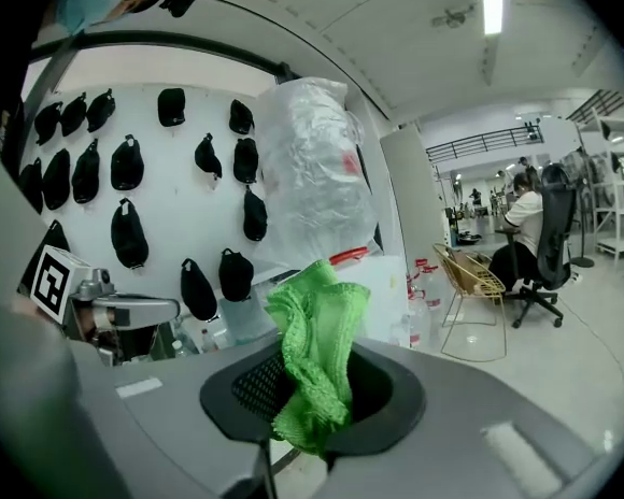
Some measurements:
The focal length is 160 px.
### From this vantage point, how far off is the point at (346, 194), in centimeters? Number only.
33.1

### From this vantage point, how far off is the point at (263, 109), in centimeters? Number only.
34.1

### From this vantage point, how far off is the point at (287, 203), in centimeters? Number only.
33.0

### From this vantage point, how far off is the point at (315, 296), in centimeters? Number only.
9.4

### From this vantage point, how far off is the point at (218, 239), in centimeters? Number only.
71.8

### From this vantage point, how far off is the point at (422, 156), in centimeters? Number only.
130.5

